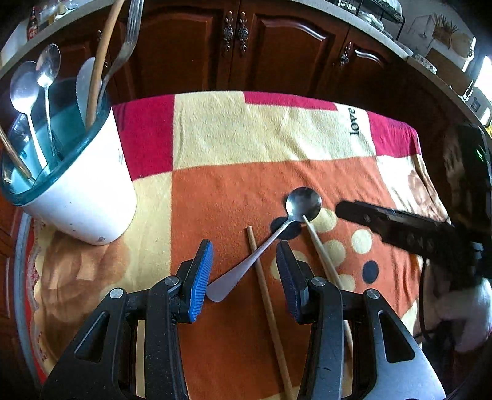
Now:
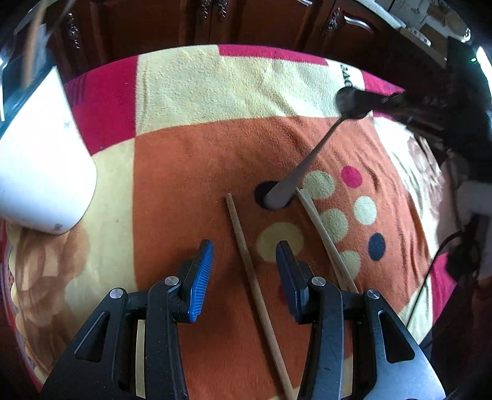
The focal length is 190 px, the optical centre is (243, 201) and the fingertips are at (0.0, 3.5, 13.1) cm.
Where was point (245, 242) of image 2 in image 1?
[261, 265]
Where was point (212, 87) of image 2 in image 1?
[238, 132]
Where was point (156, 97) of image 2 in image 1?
[191, 137]
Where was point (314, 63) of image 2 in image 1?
[325, 109]
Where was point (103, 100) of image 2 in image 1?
[144, 132]
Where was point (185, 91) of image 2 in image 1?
[216, 134]
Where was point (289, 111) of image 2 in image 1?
[302, 156]
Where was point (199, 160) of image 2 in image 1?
[227, 197]
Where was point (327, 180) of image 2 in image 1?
[330, 216]
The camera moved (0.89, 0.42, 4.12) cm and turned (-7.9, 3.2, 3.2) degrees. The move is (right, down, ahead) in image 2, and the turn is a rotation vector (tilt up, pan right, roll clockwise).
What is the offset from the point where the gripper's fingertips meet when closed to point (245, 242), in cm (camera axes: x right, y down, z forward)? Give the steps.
Same point in image 1: (261, 265)
Lens distortion: small
Corrected for the turn = (261, 265) rotated by (7.9, -3.2, -3.2) degrees = (253, 236)
Disparity in x = 253 - 245 = 8 px, too small to triangulate
Estimated depth: about 14.0 cm
Right of the camera = (x - centre x) * depth / focal length = (245 - 243) * 14.0 / 190 = 0.1 cm
Down from the camera = (y - centre y) * depth / focal length = (242 - 201) * 14.0 / 190 = 3.0 cm
Offset = (right, down, depth) - fingertips = (0.1, 3.0, 14.0) - (0.0, 3.5, 13.1) = (0.1, -0.5, 0.9) cm
Between the fingers? maybe
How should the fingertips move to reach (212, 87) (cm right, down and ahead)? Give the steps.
Same point in image 1: (238, 132)
Lens distortion: too large to triangulate
Estimated depth: about 17.5 cm
Right of the camera: about -3.3 cm
Down from the camera: about -12.1 cm
Offset = (right, down, depth) - fingertips = (-3.3, -12.1, 17.5) - (0.0, 3.5, 13.1) = (-3.3, -15.6, 4.4) cm
Between the fingers? no
